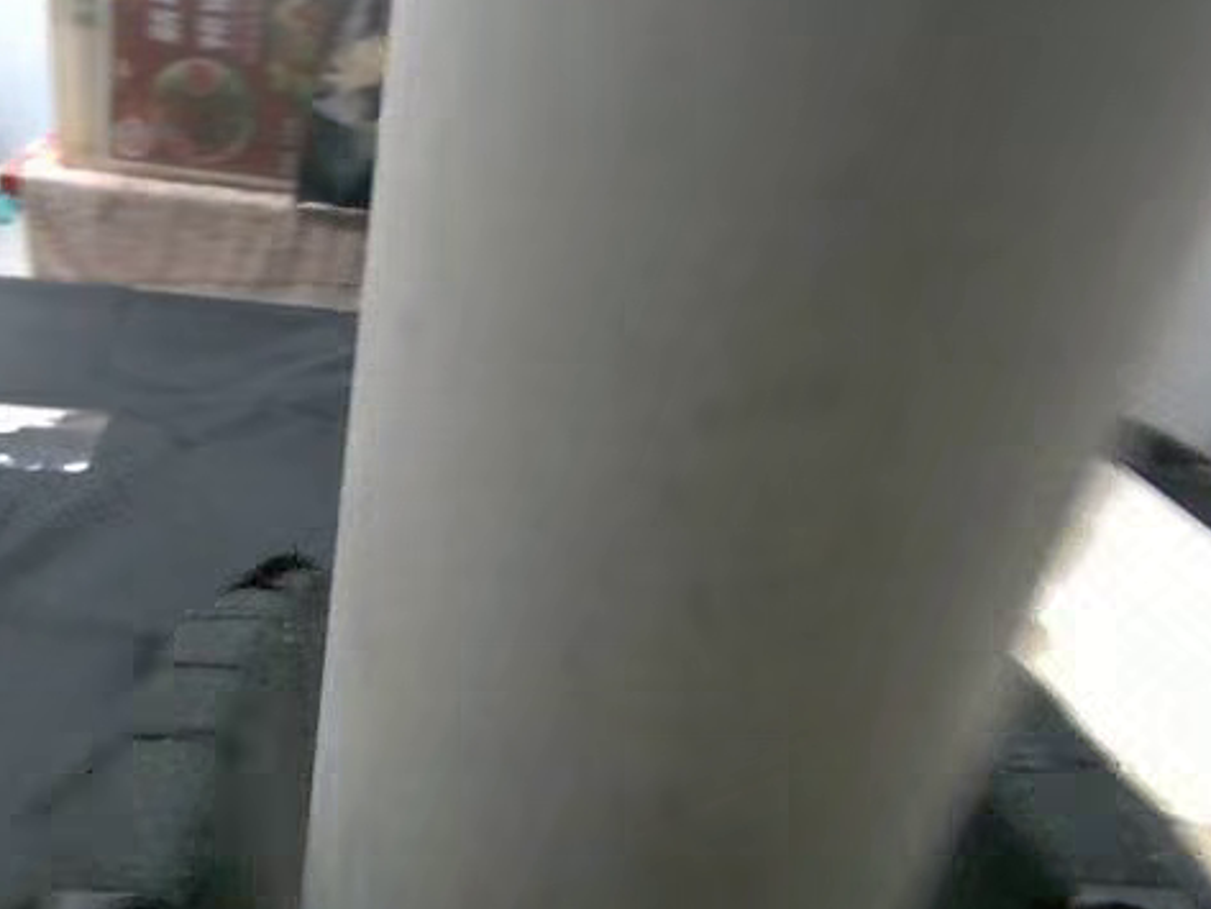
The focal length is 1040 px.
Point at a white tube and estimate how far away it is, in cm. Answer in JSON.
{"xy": [794, 180], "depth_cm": 4.6}
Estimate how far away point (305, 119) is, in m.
0.939
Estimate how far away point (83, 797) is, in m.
0.064
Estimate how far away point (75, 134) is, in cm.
94.6
